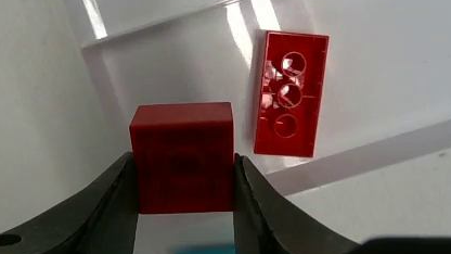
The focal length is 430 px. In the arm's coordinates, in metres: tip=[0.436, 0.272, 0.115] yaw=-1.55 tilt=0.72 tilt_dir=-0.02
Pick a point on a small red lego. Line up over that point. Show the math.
Small red lego: at (181, 141)
Spot straight below the gripper: (187, 165)
Gap right in the image ≈ -0.002 m
Gap up in the image ≈ 0.011 m
Image right, in the arm's axes = (cos(yaw), sin(yaw)) = (cos(-1.55), sin(-1.55)) = (0.021, -1.000)
Image up, in the arm's axes = (-sin(yaw), cos(yaw)) = (1.000, 0.021)
Move = gap right · image right + gap up · image up = -0.002 · (0.021, -1.000) + 0.011 · (1.000, 0.021) = (0.011, 0.002) m
Goal = tip + move = (0.436, 0.272) + (0.011, 0.002) = (0.447, 0.274) m
Distance to move = √(0.011² + 0.002²) = 0.011 m
Lined up before the move (within 0.02 m)? 0.011 < 0.02, so yes
